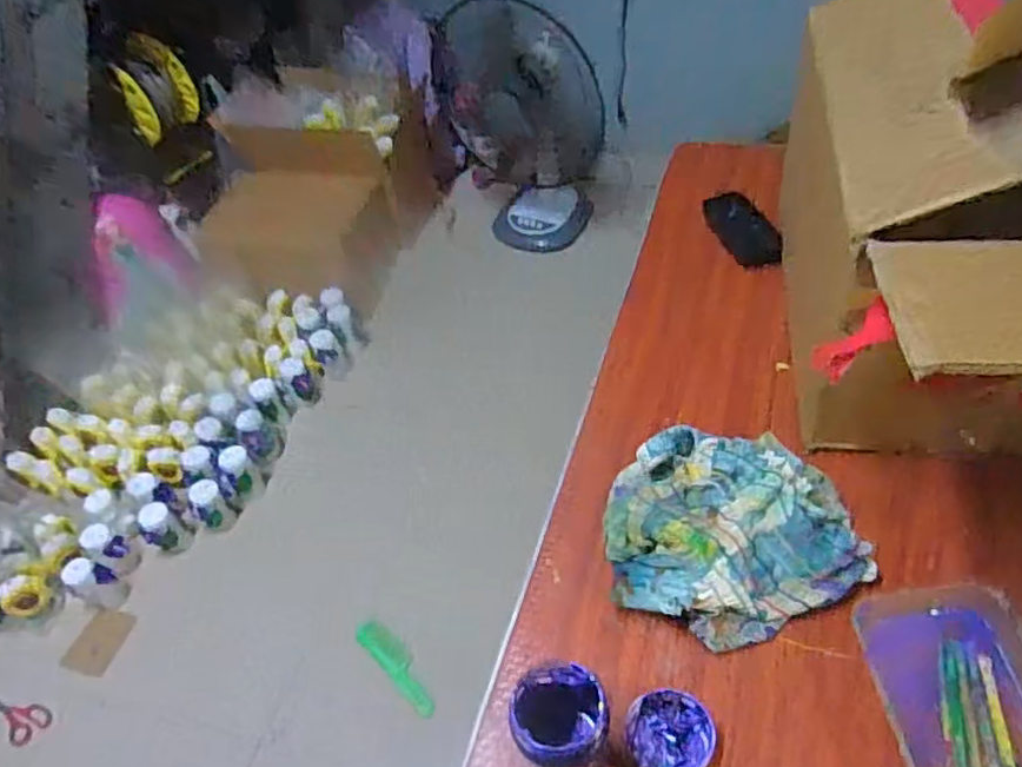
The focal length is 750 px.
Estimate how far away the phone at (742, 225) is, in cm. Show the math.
Opposite edges: (713, 195), (774, 267)
Actual size parallel to the image plane ≈ 10.3 cm
Size in the image = √((774 - 713)² + (267 - 195)²) = 94 px
Distance = focal length · actual size / size in the image = 750 · 10.3 / 94 = 82.2 cm
